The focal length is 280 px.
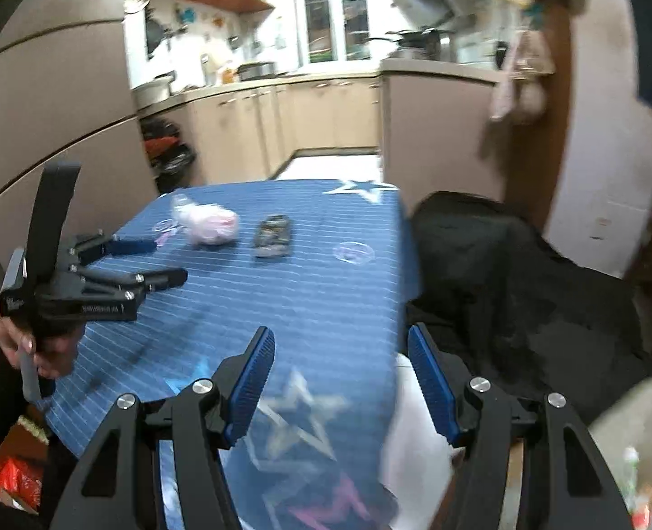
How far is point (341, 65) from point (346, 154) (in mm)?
1019

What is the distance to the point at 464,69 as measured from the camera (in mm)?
692

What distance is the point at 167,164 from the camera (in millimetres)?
1004

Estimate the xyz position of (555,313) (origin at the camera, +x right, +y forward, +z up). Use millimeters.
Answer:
(683, 606, -146)

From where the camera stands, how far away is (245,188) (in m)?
0.56

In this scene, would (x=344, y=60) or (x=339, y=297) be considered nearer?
(x=339, y=297)

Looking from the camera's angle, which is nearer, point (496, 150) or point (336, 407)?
point (336, 407)

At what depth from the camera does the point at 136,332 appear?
262 mm

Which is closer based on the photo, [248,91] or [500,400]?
[500,400]

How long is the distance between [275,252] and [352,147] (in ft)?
7.76

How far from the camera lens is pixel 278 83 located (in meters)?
1.87

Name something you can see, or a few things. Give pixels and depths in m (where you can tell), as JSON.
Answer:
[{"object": "black cloth", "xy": [498, 273], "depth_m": 0.643}, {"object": "white trash bucket", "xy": [647, 441]}, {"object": "pink bag", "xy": [209, 224], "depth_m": 0.342}]

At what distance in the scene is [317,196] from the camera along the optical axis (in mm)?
481

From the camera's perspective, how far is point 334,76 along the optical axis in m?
2.01

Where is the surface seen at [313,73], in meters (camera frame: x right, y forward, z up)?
(-0.156, 2.291, 1.918)

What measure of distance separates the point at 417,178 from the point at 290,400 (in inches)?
39.78

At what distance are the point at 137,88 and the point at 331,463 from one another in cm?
141.3

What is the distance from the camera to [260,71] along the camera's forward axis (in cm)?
191.3
